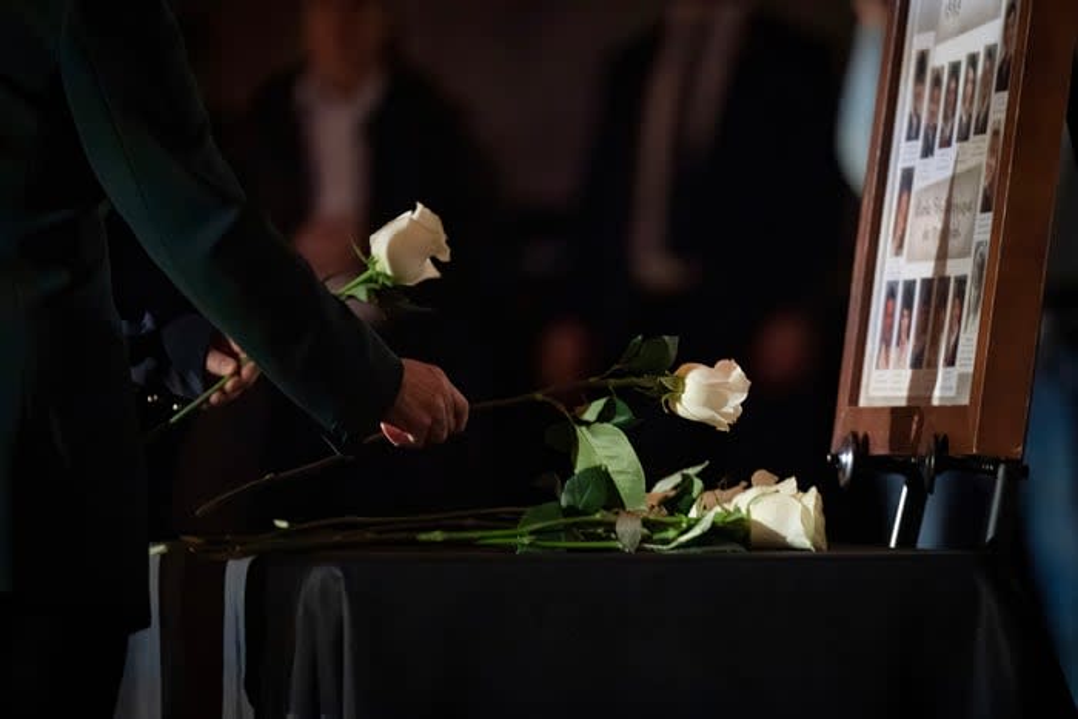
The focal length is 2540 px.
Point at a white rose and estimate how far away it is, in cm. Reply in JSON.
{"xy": [781, 515], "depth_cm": 189.2}
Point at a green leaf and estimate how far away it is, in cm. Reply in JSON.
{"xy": [709, 524], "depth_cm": 187.3}
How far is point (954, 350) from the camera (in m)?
2.110
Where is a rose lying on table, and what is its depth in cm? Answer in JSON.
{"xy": [672, 498], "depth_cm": 196.4}
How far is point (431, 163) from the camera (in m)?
2.757
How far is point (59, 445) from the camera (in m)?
1.624
